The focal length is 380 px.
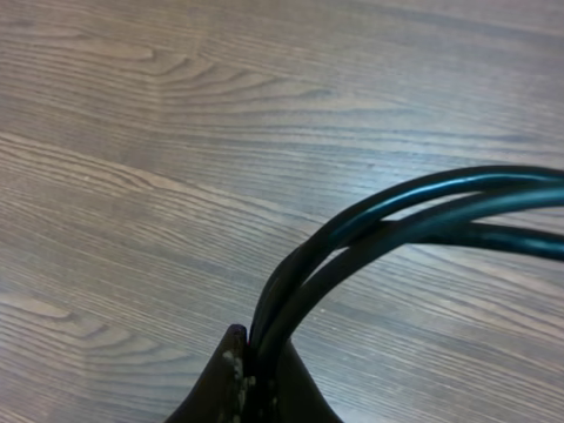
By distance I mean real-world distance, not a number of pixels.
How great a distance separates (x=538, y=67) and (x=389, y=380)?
31.4cm

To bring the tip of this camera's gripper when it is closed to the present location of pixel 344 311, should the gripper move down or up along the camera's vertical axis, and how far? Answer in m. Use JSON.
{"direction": "down", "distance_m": 0.060}

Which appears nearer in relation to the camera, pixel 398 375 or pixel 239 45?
pixel 398 375

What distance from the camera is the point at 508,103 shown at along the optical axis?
0.353 m

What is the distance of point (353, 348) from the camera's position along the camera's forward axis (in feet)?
1.172

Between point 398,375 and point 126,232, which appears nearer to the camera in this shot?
point 398,375

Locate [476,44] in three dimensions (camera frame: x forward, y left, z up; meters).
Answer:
(0.358, -0.179, 0.154)

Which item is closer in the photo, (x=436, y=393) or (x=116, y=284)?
(x=436, y=393)

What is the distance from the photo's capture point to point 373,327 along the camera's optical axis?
35.6 centimetres

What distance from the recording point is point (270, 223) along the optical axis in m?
0.368

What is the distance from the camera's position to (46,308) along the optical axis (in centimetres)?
38.6

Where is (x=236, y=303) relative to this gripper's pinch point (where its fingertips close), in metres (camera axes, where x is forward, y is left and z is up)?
(0.273, 0.038, -0.055)

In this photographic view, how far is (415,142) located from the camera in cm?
35.9

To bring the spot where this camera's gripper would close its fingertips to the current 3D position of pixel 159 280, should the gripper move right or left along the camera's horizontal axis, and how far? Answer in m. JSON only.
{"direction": "left", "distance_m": 0.117}

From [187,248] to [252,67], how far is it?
0.190 meters

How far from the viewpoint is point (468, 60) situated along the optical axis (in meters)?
0.358

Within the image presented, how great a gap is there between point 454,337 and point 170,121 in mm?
338

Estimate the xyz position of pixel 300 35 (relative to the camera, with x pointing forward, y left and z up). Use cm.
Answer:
(37.3, -1.7, 17.2)

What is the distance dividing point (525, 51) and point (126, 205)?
15.96 inches

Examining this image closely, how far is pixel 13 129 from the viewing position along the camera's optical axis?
397 millimetres

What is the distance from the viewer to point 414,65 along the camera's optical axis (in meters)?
0.362

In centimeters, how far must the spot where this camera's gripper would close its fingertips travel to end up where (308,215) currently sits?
27.4

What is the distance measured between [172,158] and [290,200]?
0.127m

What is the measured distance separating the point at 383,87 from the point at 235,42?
152 millimetres

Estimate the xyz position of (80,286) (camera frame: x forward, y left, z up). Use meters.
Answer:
(0.384, 0.209, -0.077)
